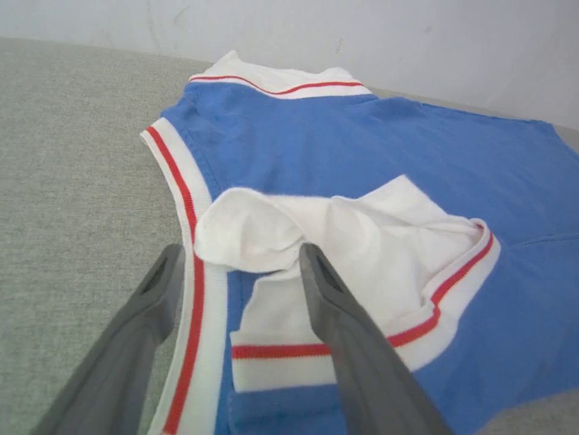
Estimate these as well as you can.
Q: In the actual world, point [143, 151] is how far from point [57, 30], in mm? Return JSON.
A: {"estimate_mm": 364}
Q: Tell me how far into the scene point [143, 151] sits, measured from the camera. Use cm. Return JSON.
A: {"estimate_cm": 17.0}
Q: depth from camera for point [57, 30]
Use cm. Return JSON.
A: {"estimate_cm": 35.5}
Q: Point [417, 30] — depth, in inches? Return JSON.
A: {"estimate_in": 18.3}
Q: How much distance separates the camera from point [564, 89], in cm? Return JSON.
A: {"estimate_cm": 61.4}
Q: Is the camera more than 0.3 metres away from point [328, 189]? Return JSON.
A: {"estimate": false}
